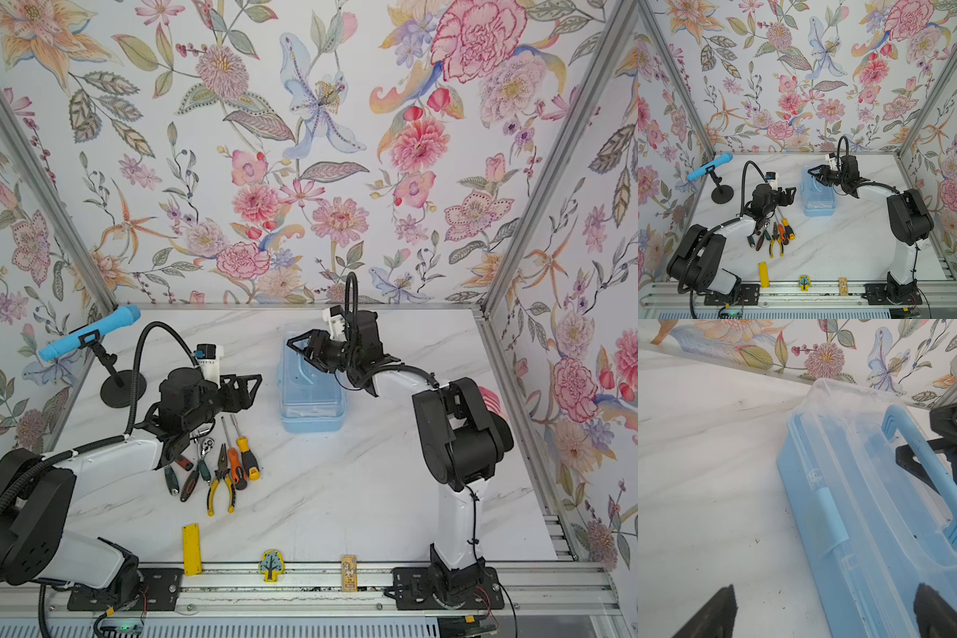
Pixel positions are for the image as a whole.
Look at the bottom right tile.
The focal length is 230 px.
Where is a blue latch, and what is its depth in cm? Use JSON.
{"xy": [826, 519], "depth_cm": 20.2}
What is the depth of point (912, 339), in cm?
52.5
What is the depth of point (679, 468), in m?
0.25
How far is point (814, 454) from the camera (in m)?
0.23
